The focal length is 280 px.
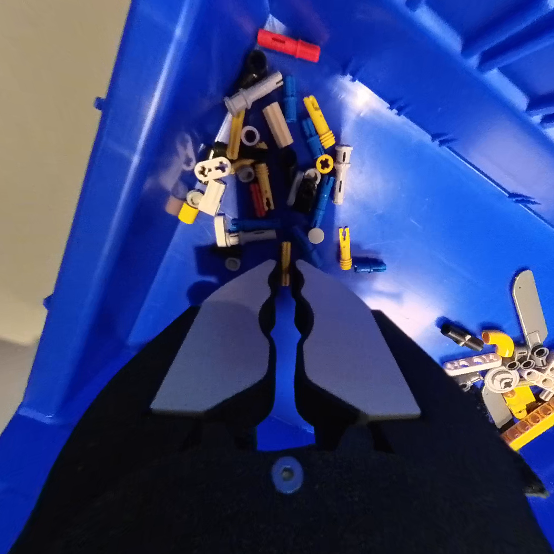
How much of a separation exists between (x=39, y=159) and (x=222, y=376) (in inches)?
5.56

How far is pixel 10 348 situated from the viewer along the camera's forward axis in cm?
18.2

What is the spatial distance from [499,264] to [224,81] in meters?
0.153

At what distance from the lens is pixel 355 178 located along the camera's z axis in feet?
0.422

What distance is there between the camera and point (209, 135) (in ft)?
0.390

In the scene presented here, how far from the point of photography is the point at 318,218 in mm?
132

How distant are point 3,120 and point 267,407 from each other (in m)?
0.168

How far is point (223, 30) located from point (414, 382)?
4.55 inches

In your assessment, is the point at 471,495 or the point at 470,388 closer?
the point at 471,495

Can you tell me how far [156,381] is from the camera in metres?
0.071

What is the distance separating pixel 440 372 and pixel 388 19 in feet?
0.312

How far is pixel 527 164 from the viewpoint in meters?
0.094

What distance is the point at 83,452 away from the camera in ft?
0.186

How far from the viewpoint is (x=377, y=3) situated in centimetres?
7.1

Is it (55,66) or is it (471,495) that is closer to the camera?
(471,495)

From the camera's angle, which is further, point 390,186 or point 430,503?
point 390,186

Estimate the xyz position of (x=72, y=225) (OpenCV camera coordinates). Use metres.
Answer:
(-0.067, -0.017, 0.095)

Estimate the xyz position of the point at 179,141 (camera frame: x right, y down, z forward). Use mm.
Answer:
(-34, -47, 99)

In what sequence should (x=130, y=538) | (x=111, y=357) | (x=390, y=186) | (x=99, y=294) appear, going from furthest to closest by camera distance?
(x=111, y=357) → (x=390, y=186) → (x=99, y=294) → (x=130, y=538)

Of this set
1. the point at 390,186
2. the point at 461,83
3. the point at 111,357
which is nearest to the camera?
the point at 461,83

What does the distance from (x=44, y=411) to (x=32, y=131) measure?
0.126m

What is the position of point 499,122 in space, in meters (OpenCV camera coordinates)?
(0.068, -0.047, 0.083)

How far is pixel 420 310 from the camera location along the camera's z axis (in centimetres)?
15.3
